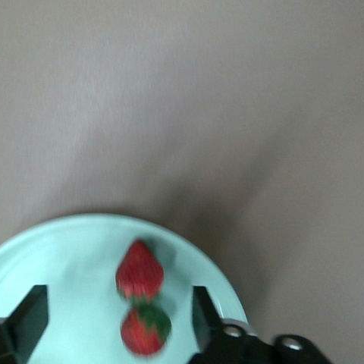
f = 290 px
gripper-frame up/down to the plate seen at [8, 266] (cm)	up: 0.7
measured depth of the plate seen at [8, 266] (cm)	19.1
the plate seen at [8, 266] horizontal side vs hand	left
